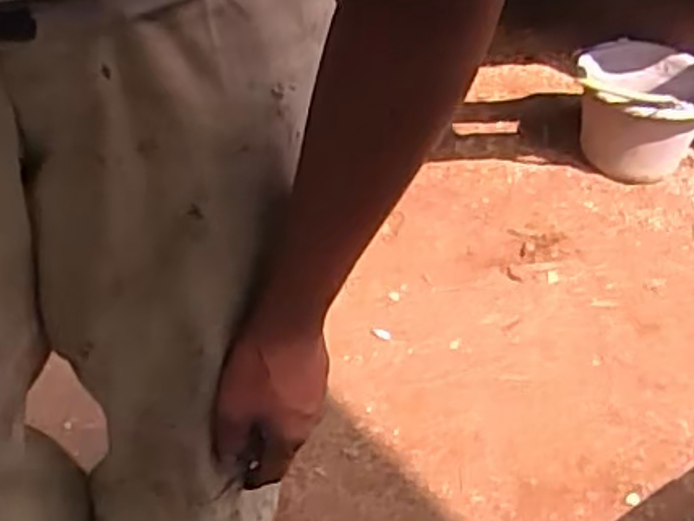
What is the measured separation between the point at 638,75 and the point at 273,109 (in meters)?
1.475

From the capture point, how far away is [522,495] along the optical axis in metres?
1.218

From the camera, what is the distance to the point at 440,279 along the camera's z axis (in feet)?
5.191

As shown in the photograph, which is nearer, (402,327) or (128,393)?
(128,393)

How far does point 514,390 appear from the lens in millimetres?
1376

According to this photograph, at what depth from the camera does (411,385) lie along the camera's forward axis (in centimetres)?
136.5

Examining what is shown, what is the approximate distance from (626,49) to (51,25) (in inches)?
61.67

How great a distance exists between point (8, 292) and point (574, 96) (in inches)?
64.76

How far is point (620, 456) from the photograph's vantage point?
127.9 cm

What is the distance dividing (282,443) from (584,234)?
116.6 cm

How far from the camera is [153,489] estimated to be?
69.6 cm

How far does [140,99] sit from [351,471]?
803 millimetres

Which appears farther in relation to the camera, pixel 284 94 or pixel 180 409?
pixel 180 409

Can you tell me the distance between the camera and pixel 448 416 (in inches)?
51.81

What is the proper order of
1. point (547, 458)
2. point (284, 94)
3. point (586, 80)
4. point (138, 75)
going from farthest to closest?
point (586, 80), point (547, 458), point (284, 94), point (138, 75)

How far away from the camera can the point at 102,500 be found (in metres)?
0.769

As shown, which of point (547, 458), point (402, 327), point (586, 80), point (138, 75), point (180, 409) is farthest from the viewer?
point (586, 80)

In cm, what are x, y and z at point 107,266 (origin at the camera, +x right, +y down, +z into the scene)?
(-15.0, 0.4, 58.5)

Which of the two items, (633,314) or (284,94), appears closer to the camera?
(284,94)

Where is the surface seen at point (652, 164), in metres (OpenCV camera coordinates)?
(0.623, -0.195, 1.829)

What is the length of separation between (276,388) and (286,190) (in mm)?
129

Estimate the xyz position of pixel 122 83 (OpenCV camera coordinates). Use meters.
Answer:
(-0.122, -0.097, 0.509)

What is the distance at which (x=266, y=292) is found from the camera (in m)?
0.594
